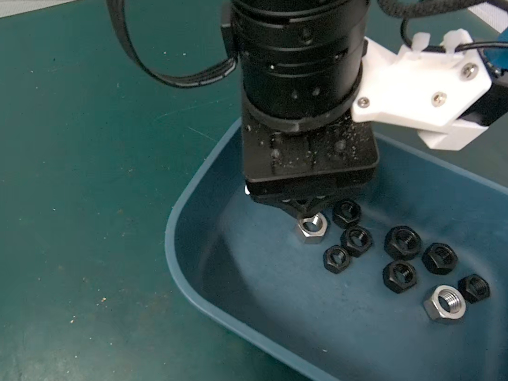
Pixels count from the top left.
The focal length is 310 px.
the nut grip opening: 3.0cm
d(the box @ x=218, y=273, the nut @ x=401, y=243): 15.4cm
